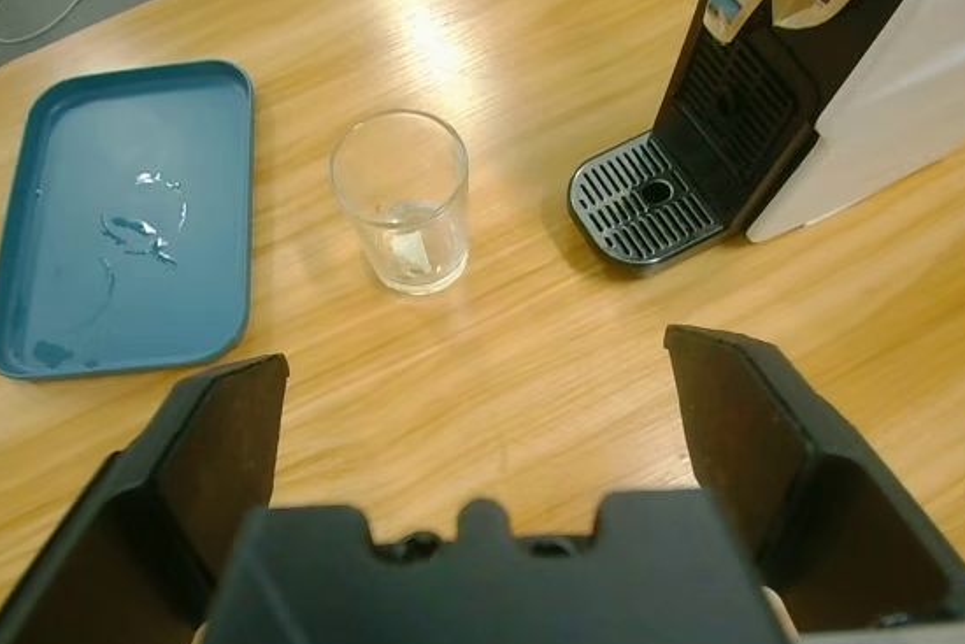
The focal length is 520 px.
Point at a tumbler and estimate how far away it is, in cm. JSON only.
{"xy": [400, 204], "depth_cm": 35.4}
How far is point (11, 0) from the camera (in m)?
1.450
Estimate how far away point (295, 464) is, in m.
0.311
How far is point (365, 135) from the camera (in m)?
0.282
